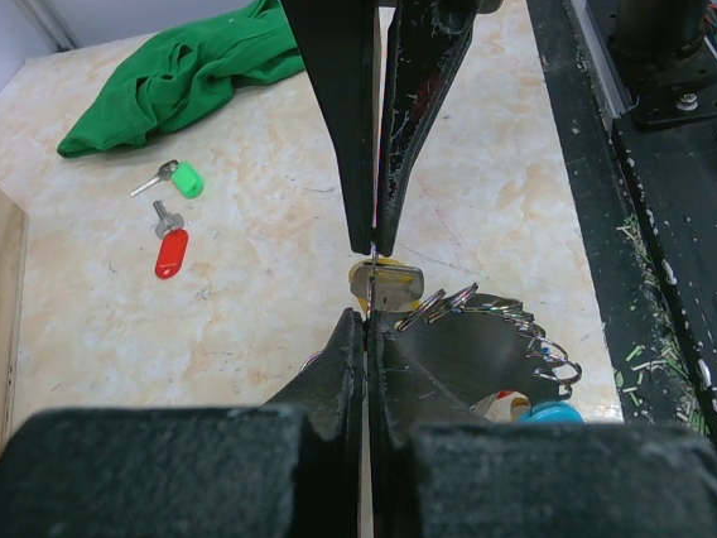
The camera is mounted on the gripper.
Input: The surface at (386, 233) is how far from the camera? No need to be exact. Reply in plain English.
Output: About 140mm.
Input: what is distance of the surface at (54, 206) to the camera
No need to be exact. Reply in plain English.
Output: Roughly 482mm from the viewpoint.
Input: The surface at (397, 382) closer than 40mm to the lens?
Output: No.
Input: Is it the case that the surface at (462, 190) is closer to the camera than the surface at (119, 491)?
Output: No.
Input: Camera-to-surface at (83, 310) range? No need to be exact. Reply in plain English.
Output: About 385mm from the camera.
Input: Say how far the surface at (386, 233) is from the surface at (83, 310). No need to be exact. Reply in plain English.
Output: Looks like 334mm.
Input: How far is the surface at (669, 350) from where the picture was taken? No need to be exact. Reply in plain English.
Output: About 276mm from the camera.
